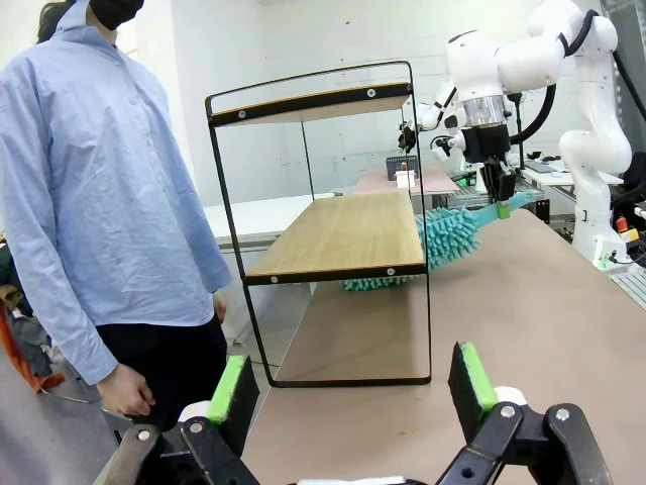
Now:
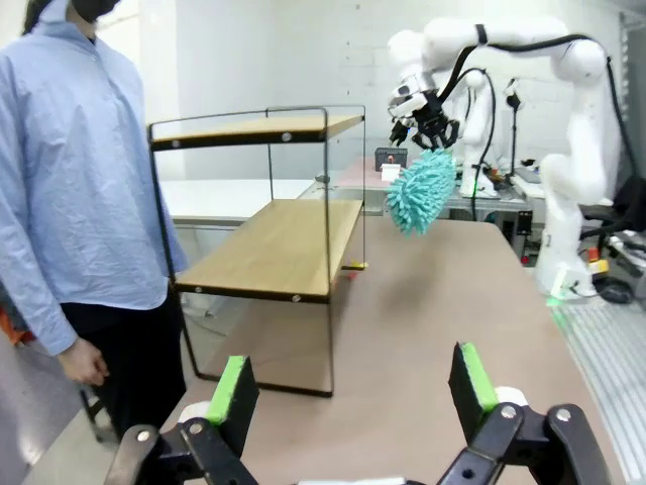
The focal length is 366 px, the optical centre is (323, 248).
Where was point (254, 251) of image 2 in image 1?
[321, 239]
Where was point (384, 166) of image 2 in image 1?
[397, 173]
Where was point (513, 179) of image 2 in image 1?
[524, 172]
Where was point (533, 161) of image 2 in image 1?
[539, 153]
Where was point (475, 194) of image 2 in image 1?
hidden
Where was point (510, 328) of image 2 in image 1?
[575, 294]
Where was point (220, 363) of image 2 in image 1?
[293, 368]
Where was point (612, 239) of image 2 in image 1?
[636, 210]
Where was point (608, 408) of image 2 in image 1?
out of view
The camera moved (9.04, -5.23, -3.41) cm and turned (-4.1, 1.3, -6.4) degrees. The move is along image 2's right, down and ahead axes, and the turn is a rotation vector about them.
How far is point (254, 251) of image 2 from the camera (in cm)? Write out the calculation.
In image 1: (321, 239)
Lens distortion: small
Corrected for the turn = (321, 239) rotated by (4.1, -1.3, 6.4) degrees = (315, 212)
Parallax in x = 315 − 254 = 61 px
Pixels from centre = 315 − 323 = -8 px
Depth = (focal length × move right − pixels from centre × move ahead) / parallax = (366 × 9.04 − (-8) × (-3.41)) / 61 = (3308.64 − 27.28) / 61 = 3281.36 / 61 = 53.8 cm
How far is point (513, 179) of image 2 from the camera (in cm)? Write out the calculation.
In image 1: (524, 172)
Lens distortion: too large to triangulate
Depth ≈ 217.4 cm
